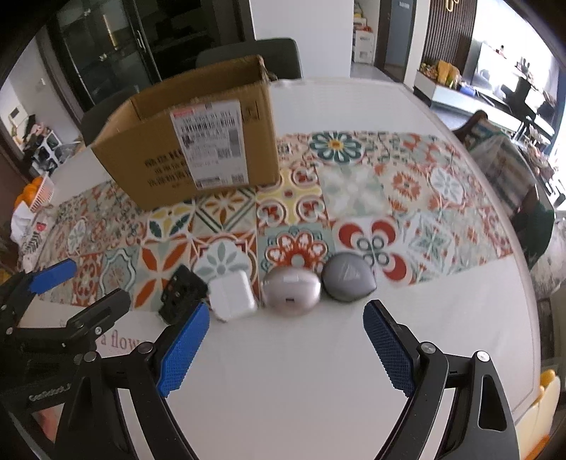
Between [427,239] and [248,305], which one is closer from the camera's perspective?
[248,305]

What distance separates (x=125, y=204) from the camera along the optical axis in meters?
0.325

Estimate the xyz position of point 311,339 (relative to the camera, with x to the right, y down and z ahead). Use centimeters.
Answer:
(2.6, 10.0, 21.1)

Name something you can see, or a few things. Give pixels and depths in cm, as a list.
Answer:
- grey rounded case (346, 281): 21.0 cm
- white square case (231, 295): 21.0 cm
- round white table (283, 371): 19.8 cm
- pinkish oval case (292, 289): 20.8 cm
- open cardboard box (198, 141): 21.5 cm

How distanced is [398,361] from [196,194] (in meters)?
0.312

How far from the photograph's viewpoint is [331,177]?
0.307m

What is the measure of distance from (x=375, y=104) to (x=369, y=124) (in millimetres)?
110

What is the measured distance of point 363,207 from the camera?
0.280 m

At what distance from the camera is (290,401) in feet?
0.599

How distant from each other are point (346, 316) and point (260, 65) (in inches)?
12.65

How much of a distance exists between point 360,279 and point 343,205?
0.375ft

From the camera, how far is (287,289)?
0.208m

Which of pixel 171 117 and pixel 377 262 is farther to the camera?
pixel 377 262

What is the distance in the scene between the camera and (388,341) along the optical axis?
0.082 meters

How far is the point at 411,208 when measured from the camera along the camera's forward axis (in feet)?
0.902

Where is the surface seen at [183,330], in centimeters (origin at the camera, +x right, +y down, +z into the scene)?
(-4.6, 3.9, 8.4)

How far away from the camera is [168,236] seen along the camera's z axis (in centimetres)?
28.2

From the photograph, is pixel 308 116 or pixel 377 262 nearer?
pixel 377 262
